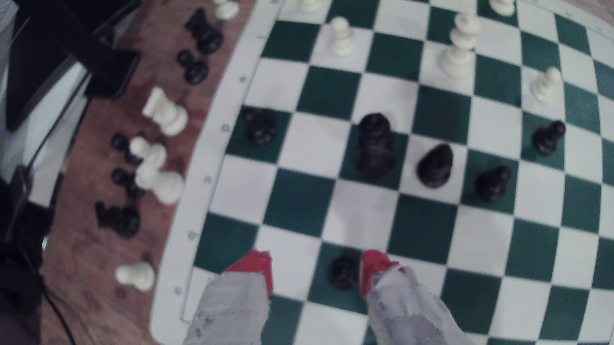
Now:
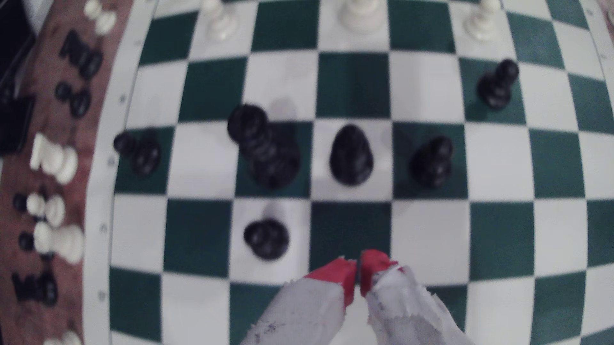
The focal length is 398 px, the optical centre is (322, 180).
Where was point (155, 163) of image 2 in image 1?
[271, 137]
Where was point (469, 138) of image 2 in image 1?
[521, 172]
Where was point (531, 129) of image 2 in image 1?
[567, 175]
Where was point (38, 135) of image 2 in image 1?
[157, 89]
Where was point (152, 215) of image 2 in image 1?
[260, 178]
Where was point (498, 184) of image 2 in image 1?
[534, 210]
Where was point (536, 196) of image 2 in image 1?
[562, 225]
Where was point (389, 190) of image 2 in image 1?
[458, 196]
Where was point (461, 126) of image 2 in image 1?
[517, 161]
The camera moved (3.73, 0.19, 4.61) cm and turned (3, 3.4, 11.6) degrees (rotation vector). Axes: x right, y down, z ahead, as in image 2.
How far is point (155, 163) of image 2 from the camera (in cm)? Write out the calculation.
Match in image 1: (271, 137)
Lens distortion: too large to triangulate
Estimated depth ≈ 18.6 cm
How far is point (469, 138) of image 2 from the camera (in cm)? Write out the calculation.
Match in image 1: (521, 172)
Lens distortion: too large to triangulate
Estimated depth ≈ 17.9 cm
